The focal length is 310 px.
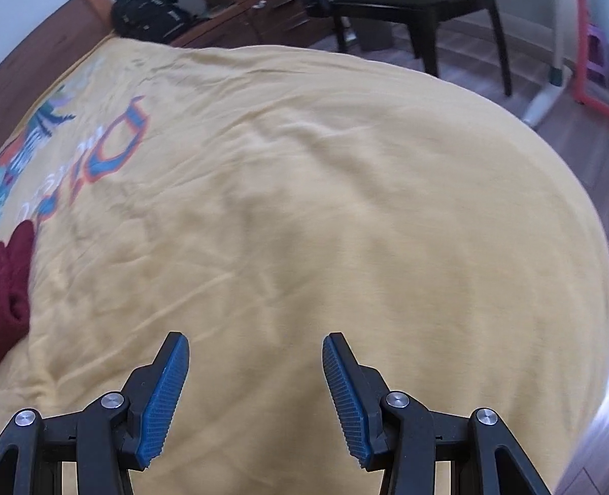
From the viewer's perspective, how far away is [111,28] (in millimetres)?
1124

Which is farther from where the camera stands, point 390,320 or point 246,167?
point 246,167

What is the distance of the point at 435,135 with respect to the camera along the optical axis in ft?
0.66

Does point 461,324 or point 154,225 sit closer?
point 461,324

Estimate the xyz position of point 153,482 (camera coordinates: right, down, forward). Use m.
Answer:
(-0.083, 0.139, 0.129)

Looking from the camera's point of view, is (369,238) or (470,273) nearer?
(470,273)

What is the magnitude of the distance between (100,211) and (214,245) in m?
0.18

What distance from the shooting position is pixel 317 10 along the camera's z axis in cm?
122.7

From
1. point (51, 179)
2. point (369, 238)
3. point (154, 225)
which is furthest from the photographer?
point (51, 179)

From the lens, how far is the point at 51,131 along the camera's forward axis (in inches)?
32.50

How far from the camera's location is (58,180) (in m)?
0.43

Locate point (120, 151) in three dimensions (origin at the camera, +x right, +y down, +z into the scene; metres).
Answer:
(-0.251, -0.138, 0.366)

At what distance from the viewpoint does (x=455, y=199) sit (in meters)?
0.17

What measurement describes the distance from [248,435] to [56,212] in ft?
1.38

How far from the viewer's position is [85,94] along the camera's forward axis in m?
0.85

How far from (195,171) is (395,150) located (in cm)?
17.1

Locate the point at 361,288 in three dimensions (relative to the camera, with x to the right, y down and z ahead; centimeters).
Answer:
(2.9, 2.0, 15.5)

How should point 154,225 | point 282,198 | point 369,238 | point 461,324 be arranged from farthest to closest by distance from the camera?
point 154,225 > point 282,198 > point 369,238 > point 461,324

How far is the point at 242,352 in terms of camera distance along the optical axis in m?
0.16

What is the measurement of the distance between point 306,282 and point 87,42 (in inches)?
72.37

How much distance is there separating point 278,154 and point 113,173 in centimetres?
23.1

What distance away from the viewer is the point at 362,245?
0.17 m

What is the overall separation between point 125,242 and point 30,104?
171.9 centimetres
